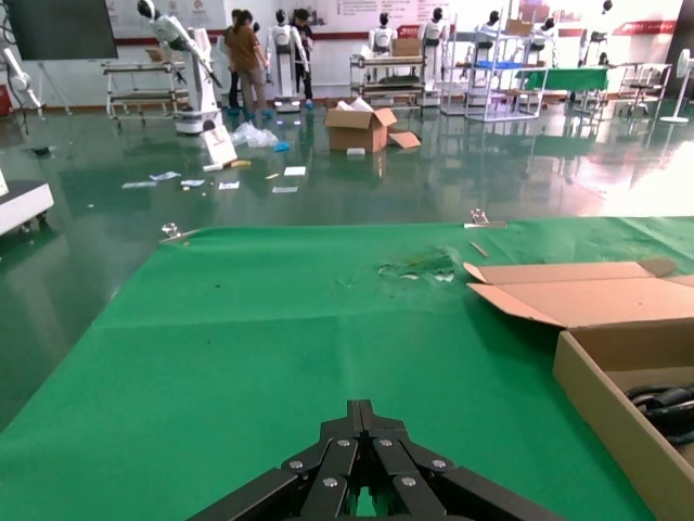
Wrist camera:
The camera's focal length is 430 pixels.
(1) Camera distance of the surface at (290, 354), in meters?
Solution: 0.475
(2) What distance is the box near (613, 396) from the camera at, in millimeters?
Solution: 332
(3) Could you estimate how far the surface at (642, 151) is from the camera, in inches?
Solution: 148.8
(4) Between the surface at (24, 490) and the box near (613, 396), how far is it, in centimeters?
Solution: 46.9
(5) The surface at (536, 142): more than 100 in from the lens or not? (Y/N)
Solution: Y
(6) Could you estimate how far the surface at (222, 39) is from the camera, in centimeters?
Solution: 488.4
